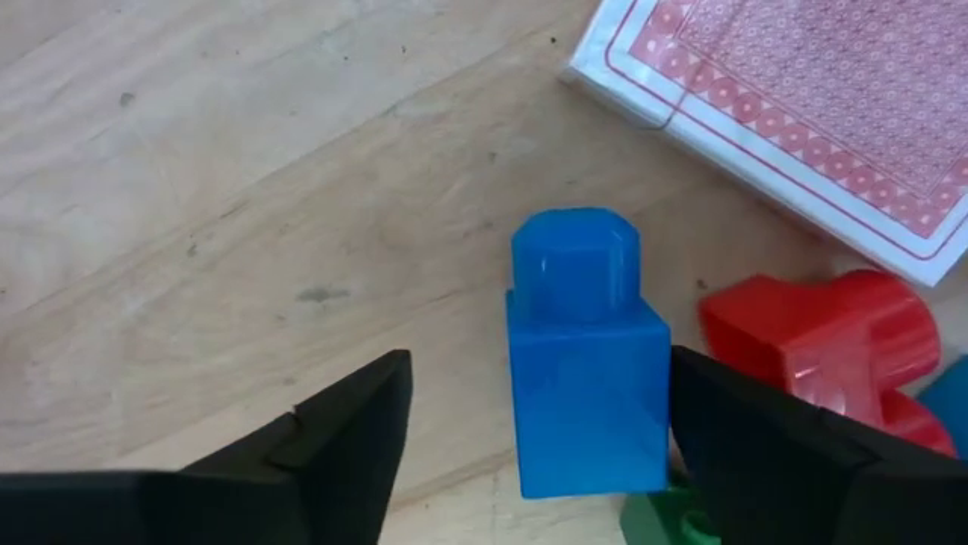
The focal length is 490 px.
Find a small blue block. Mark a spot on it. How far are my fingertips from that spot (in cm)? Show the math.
Where the fingertips would meet: at (533, 363), depth ~ 11.0 cm
Small blue block: at (589, 380), depth ~ 9.9 cm
Ahead = object depth - fingertip depth = 9.9 - 11.0 = -1.1 cm
Right of the fingertips ~ 1.0 cm
Down from the fingertips ~ 0.2 cm
Distance = sqrt(ahead**2 + right**2 + down**2) = sqrt((-1.1)**2 + 1.0**2 + 0.2**2) = 1.5 cm
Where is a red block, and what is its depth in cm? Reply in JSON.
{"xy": [825, 341], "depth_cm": 9.5}
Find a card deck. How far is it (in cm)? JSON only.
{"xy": [787, 112], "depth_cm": 9.4}
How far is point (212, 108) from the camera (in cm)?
11.5
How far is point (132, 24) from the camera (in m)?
0.110
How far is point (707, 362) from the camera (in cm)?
9.4
